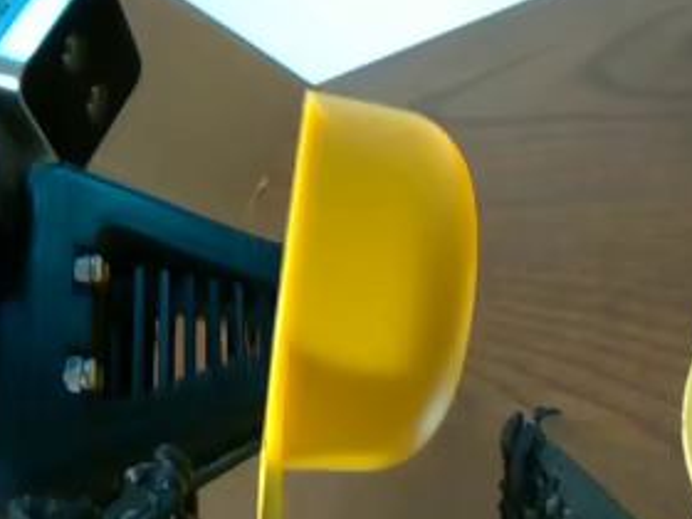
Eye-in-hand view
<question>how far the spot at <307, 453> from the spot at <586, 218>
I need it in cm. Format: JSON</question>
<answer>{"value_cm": 41.8}</answer>
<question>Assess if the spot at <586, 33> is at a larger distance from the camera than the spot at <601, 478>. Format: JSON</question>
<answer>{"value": true}</answer>
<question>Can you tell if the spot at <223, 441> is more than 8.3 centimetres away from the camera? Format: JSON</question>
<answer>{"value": true}</answer>
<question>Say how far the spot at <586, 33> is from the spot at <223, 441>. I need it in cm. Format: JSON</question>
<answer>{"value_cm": 52.7}</answer>
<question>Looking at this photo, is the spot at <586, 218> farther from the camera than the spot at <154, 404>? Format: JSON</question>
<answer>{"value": true}</answer>
